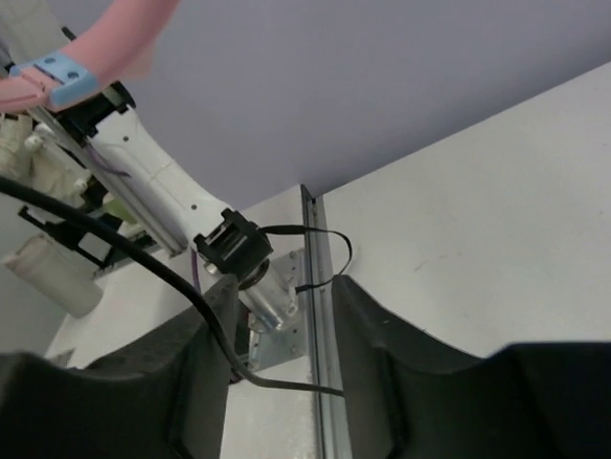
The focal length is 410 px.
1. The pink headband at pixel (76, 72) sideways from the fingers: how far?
left by 9.4 cm
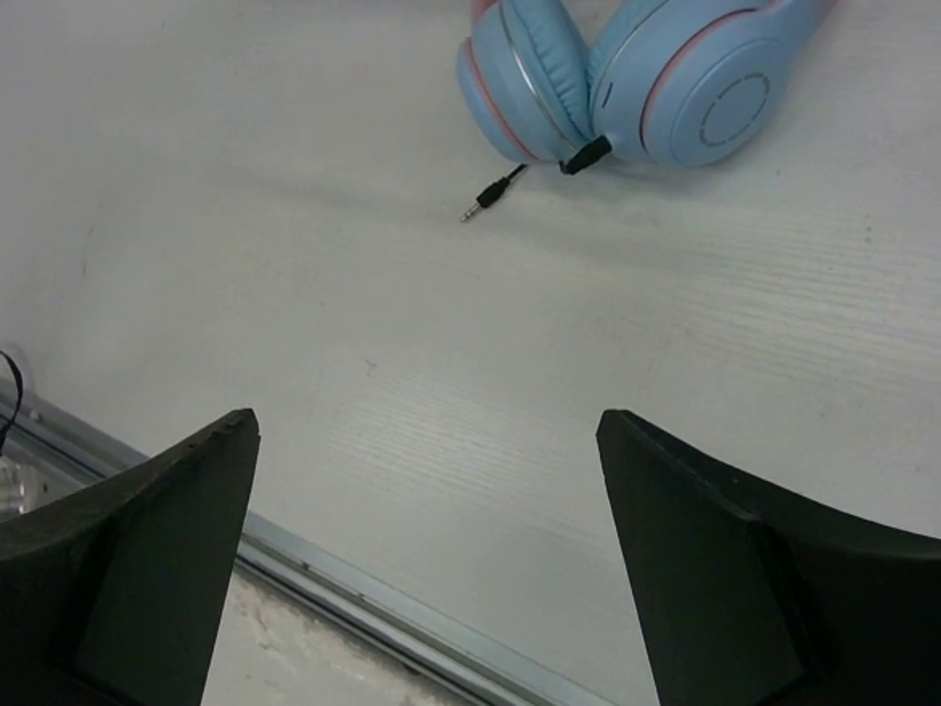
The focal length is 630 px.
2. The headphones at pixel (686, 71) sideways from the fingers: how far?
right by 9.8 cm
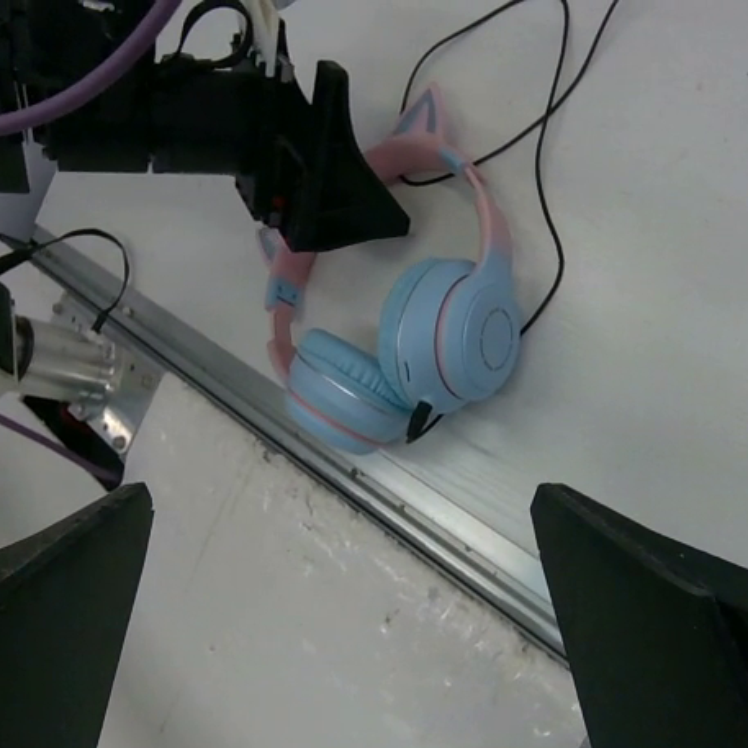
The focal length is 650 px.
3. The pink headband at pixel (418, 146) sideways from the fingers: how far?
right by 4.9 cm
